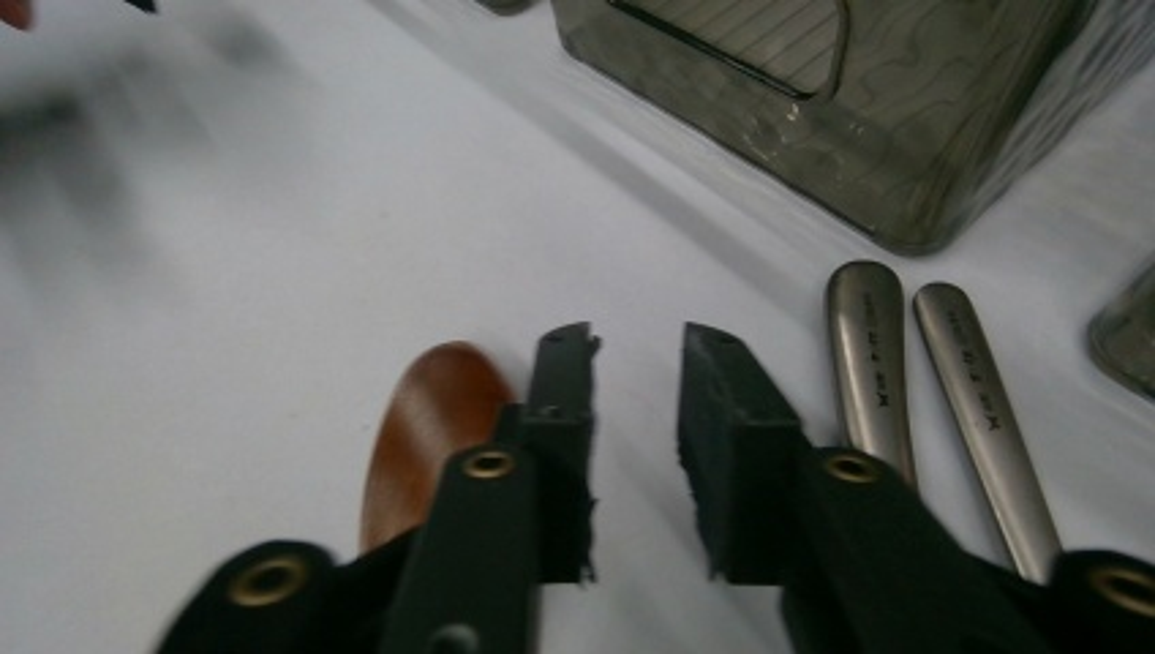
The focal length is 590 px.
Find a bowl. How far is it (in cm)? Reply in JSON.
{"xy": [434, 426], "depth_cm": 11.6}
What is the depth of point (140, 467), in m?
0.16
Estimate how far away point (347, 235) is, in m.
0.19
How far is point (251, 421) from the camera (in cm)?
16.1
